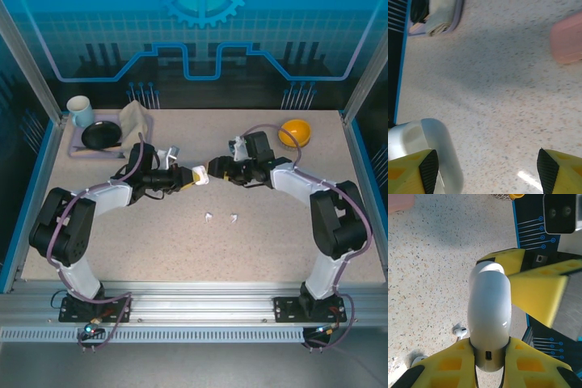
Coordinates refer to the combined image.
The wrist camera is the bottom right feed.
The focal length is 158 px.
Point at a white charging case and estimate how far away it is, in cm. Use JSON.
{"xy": [490, 303], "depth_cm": 6.8}
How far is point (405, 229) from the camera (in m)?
0.191
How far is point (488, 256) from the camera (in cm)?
17.8
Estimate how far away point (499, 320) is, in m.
0.068
